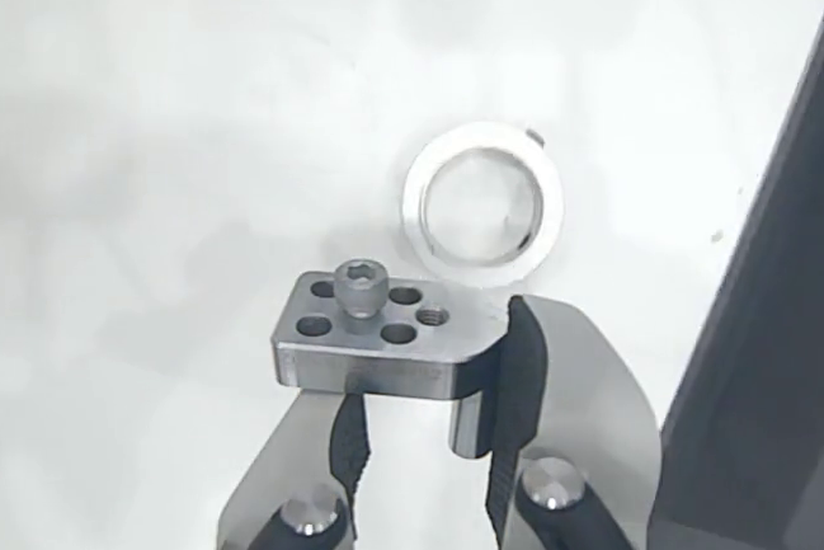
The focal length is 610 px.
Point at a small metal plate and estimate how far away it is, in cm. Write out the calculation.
Position in the image: (436, 337)
Edge pixels: (275, 328), (497, 346)
Apparent span = sqrt((497 - 275)^2 + (346 - 328)^2) = 223 px
Actual span: about 3.9 cm
Distance = focal length * actual span / apparent span = 610 * 3.9 / 223 = 10.7 cm
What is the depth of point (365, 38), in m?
0.180
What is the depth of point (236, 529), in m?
0.086
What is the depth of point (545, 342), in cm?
10.2
